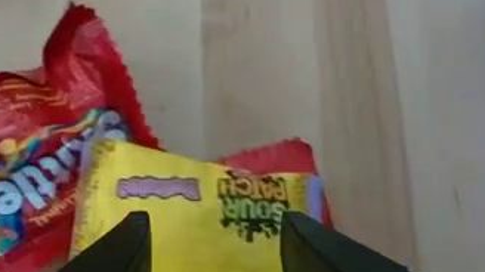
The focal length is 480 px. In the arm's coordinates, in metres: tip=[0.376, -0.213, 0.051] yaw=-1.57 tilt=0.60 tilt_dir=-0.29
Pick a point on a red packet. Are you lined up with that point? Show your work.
Red packet: pixel (0, 175)
Spot straight below the gripper: (195, 235)
Offset right in the image ≈ -0.055 m
Offset up in the image ≈ 0.018 m
Image right, in the arm's axes = (cos(yaw), sin(yaw)) = (cos(-1.57), sin(-1.57)) = (0.001, -1.000)
Image up, in the arm's axes = (-sin(yaw), cos(yaw)) = (1.000, 0.001)
Move = offset right × image right + offset up × image up = -0.055 × (0.001, -1.000) + 0.018 × (1.000, 0.001) = (0.018, 0.055) m
Target = tip + move = (0.376, -0.213) + (0.018, 0.055) = (0.394, -0.158) m
Distance to move = √(0.018² + 0.055²) = 0.058 m
Lined up (within 0.02 m)? 0.058 ≥ 0.02, so no
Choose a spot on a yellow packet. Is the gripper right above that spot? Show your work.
Yellow packet: pixel (200, 212)
Spot straight below the gripper: (195, 235)
Offset right in the image ≈ 0.001 m
Offset up in the image ≈ 0.006 m
Image right, in the arm's axes = (cos(yaw), sin(yaw)) = (cos(-1.57), sin(-1.57)) = (0.001, -1.000)
Image up, in the arm's axes = (-sin(yaw), cos(yaw)) = (1.000, 0.001)
Move = offset right × image right + offset up × image up = 0.001 × (0.001, -1.000) + 0.006 × (1.000, 0.001) = (0.006, -0.001) m
Target = tip + move = (0.376, -0.213) + (0.006, -0.001) = (0.382, -0.214) m
Distance to move = √(0.006² + (-0.001)²) = 0.006 m
Lined up (within 0.02 m)? 0.006 < 0.02, so yes
